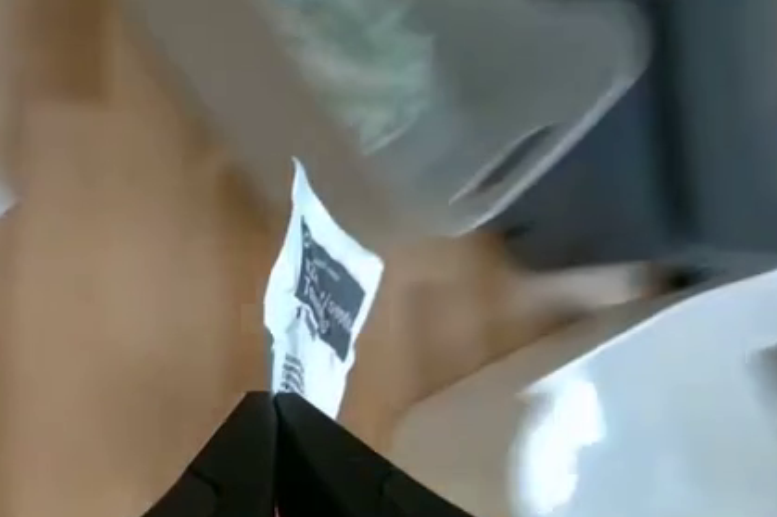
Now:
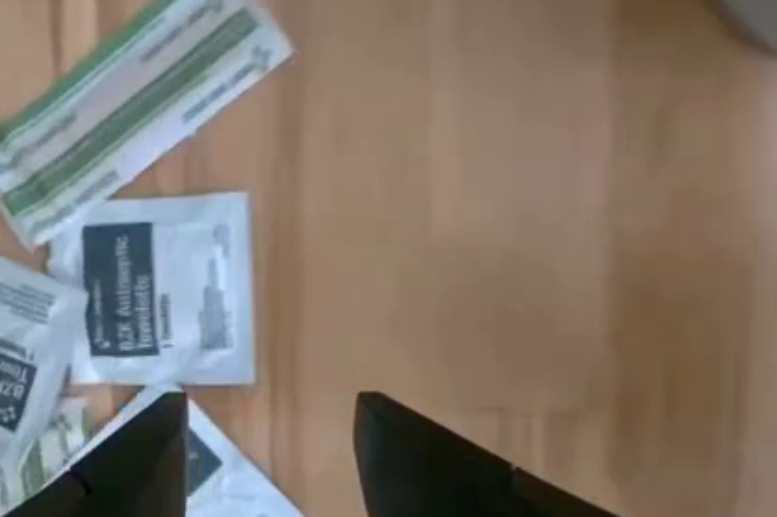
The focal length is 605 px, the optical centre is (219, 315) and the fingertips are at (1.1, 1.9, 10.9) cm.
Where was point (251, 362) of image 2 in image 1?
out of view
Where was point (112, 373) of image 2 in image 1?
out of view
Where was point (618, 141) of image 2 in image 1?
[226, 289]
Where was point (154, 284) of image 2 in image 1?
out of view
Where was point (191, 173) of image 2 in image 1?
out of view
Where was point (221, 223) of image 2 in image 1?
out of view
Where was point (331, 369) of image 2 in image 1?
[37, 450]
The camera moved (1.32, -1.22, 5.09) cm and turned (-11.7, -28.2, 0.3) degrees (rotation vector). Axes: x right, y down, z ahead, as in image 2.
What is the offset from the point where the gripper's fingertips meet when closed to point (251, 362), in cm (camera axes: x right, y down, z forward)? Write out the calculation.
Match in image 1: out of view, so can't triangulate
Depth by eye ≈ 16.1 cm
Right of the camera = (x - centre x) · depth / focal length = (251 - 219) · 16.1 / 605 = 0.9 cm
Down from the camera = (y - centre y) · depth / focal length = (362 - 315) · 16.1 / 605 = 1.3 cm
Offset = (right, down, depth) - fingertips = (0.9, 1.3, 16.1) - (1.1, 1.9, 10.9) = (-0.2, -0.6, 5.2) cm
Between the fingers? no
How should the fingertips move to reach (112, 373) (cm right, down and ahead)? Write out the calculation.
Match in image 1: out of view, so can't triangulate
Depth by eye ≈ 16.6 cm
Right of the camera = (x - centre x) · depth / focal length = (112 - 219) · 16.6 / 605 = -2.9 cm
Down from the camera = (y - centre y) · depth / focal length = (373 - 315) · 16.6 / 605 = 1.6 cm
Offset = (right, down, depth) - fingertips = (-2.9, 1.6, 16.6) - (1.1, 1.9, 10.9) = (-4.0, -0.3, 5.7) cm
Between the fingers? no
